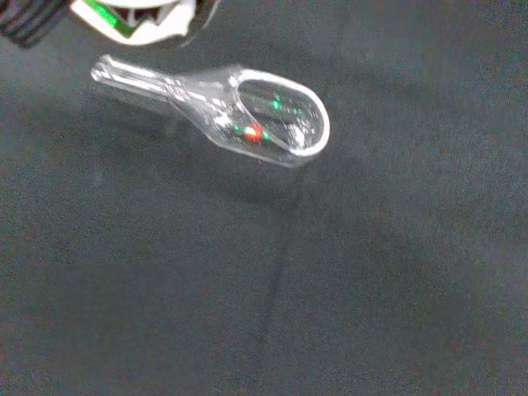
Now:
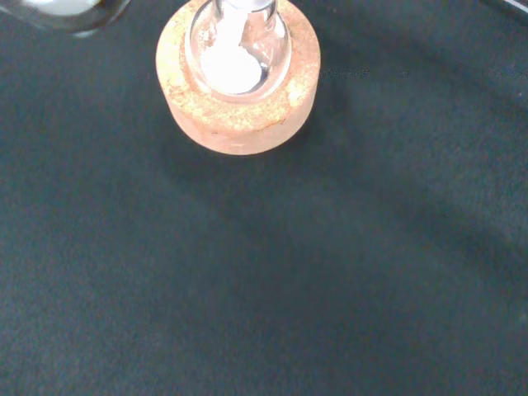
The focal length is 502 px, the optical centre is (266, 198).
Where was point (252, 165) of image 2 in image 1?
out of view
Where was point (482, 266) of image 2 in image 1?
[43, 144]
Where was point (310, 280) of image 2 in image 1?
out of view
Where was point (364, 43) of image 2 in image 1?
out of view
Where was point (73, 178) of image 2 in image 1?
out of view
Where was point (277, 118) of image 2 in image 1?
out of view
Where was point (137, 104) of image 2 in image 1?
out of view
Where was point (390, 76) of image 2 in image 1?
out of view
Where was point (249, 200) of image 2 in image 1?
out of view
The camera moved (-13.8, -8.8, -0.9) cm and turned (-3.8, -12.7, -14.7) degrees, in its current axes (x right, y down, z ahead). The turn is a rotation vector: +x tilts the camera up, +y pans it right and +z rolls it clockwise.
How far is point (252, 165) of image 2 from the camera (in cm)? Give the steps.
Same point in image 1: out of view, so can't triangulate
Depth by eye: about 25.5 cm
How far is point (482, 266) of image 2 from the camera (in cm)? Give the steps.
Same point in image 1: (43, 144)
Lens distortion: small
Without the rotation = (43, 144) rotated by (3.8, 12.7, 14.7) degrees = (187, 77)
Shift in x = 187 - 482 = -295 px
Pixels from centre = 187 - 266 = -79 px
Depth = (focal length * move right - pixels from centre * move ahead) / shift = (502 * (-13.8) - (-79) * (-0.9)) / (-295) = (-6927.6 - 71.1) / (-295) = -6998.7 / (-295) = 23.7 cm
